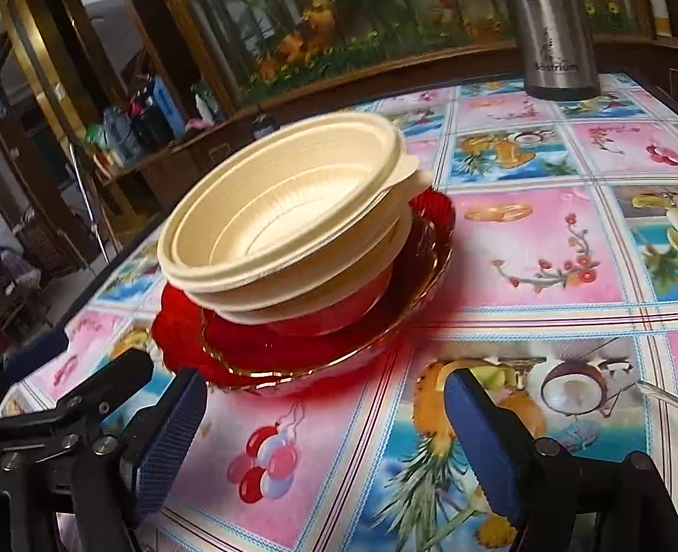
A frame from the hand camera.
| 3D dist pixel column 583, row 384 to pixel column 294, row 495 | 15 cm |
| camera range to pixel column 196, row 251 | 21 cm |
| pixel column 44, row 193 depth from viewpoint | 275 cm |
